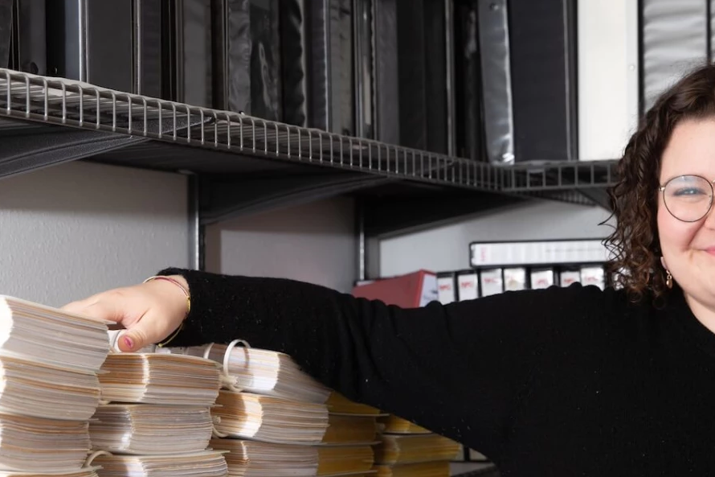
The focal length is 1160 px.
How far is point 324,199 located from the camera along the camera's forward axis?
2.03m

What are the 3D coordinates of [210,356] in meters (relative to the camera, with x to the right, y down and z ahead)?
(-0.15, 0.12, 1.16)

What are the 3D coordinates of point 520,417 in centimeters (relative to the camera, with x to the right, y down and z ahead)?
(17, 19, 122)

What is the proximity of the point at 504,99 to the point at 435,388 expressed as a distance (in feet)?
2.38

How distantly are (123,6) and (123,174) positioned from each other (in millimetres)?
432

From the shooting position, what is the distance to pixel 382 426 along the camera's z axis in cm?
143

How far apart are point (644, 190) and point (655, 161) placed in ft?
0.13

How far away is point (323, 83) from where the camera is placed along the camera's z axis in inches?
58.9

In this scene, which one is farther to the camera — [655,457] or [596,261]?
[596,261]

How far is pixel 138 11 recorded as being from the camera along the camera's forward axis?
1182 mm

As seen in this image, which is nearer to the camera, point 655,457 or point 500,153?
point 655,457

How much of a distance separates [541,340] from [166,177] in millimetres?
643

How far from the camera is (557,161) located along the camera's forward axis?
1.78m

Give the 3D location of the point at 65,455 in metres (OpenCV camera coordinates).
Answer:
(-0.23, 0.17, 0.94)

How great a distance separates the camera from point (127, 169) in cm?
157

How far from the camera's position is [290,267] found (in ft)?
6.22

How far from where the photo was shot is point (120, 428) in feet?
3.33

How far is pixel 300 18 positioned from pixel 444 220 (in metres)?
0.66

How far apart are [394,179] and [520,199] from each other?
48 cm

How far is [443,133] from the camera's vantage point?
179cm

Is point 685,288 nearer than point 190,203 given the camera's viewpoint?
Yes
